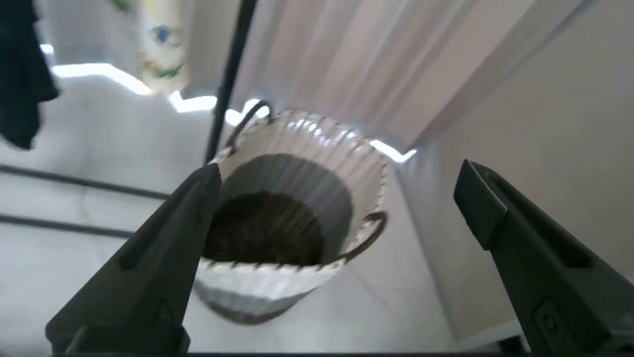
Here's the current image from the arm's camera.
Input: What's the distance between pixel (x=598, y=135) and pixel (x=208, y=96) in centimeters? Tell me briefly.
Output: 123.4 cm
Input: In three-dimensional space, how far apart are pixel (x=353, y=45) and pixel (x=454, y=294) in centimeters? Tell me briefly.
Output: Around 92.3 cm, point to point.
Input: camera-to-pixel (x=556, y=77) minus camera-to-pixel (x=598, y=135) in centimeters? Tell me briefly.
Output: Approximately 14.0 cm.
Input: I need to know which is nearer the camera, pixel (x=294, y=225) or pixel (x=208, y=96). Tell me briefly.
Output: Pixel (x=294, y=225) is closer.
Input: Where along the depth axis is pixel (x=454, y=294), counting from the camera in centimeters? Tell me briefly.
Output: Somewhere near 112.5 cm.
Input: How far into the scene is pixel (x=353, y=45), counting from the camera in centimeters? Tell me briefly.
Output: The camera is 103.2 cm from pixel (x=353, y=45).
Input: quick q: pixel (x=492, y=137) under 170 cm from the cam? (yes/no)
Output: Yes.
